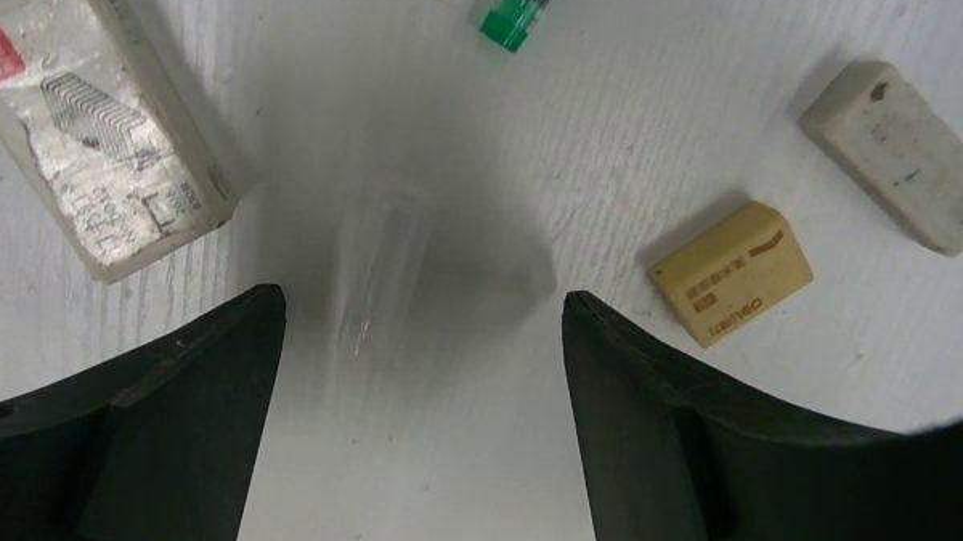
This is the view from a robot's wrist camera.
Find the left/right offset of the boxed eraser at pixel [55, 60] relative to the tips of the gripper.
0.065 m to the left
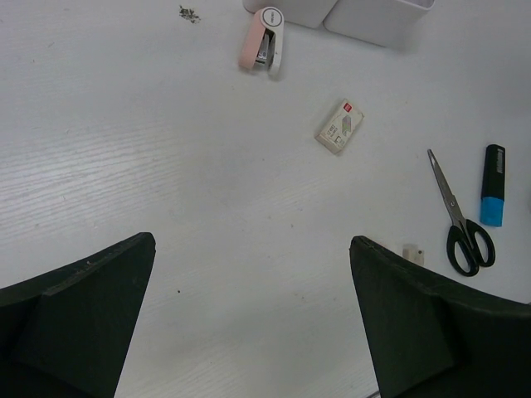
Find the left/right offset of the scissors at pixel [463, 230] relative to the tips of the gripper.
0.245 m to the right
